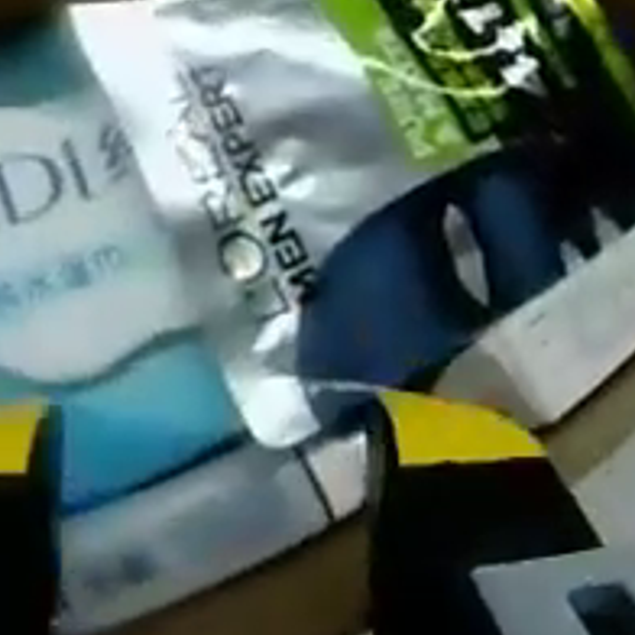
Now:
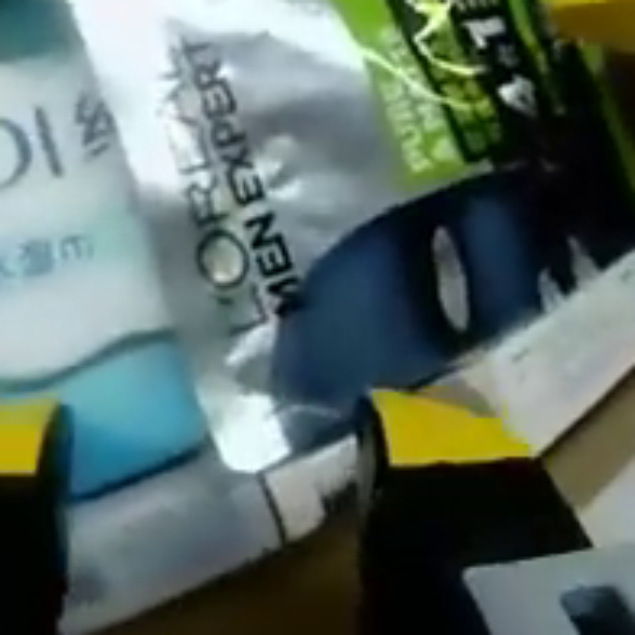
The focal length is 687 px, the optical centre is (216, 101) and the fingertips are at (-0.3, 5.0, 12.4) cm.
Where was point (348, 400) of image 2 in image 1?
[370, 381]
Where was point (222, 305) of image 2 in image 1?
[246, 298]
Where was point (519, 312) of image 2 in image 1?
[540, 280]
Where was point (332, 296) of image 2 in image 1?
[349, 282]
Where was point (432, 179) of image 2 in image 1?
[438, 163]
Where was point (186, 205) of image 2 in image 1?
[203, 212]
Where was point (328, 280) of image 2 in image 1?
[344, 267]
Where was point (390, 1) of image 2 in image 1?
[384, 4]
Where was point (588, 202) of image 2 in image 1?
[605, 168]
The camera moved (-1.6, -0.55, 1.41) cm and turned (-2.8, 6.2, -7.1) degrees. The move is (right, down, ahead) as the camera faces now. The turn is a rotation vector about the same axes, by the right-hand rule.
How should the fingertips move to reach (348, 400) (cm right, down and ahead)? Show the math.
Same point in image 1: (370, 381)
Lens distortion: large, but it mostly cancels out here
Corrected for the turn = (370, 381) rotated by (2.8, -6.2, 7.1) degrees = (259, 350)
Parallax in x = 259 - 348 = -89 px
Pixels from centre = 259 - 216 = 43 px
Depth = (focal length * move right - pixels from centre * move ahead) / parallax = (687 * (-1.6) - 43 * 1.41) / (-89) = (-1099.2 - 60.63) / (-89) = -1159.83 / (-89) = 13.0 cm
Right of the camera: about 2.7 cm
Down from the camera: about 6.1 cm
Offset = (right, down, depth) - fingertips = (2.7, 6.1, 13.0) - (-0.3, 5.0, 12.4) = (3.0, 1.1, 0.6) cm
Is that point where the fingertips would close? maybe
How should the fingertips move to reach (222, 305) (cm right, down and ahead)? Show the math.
Same point in image 1: (246, 298)
Lens distortion: small
Corrected for the turn = (246, 298) rotated by (2.8, -6.2, 7.1) degrees = (150, 260)
Parallax in x = 150 - 222 = -72 px
Pixels from centre = 150 - 216 = -66 px
Depth = (focal length * move right - pixels from centre * move ahead) / parallax = (687 * (-1.6) - (-66) * 1.41) / (-72) = (-1099.2 - (-93.06)) / (-72) = -1006.14 / (-72) = 14.0 cm
Right of the camera = (x - centre x) * depth / focal length = (222 - 216) * 14.0 / 687 = 0.1 cm
Down from the camera = (y - centre y) * depth / focal length = (305 - 101) * 14.0 / 687 = 4.2 cm
Offset = (right, down, depth) - fingertips = (0.1, 4.2, 14.0) - (-0.3, 5.0, 12.4) = (0.4, -0.8, 1.6) cm
Is that point where the fingertips would close? no
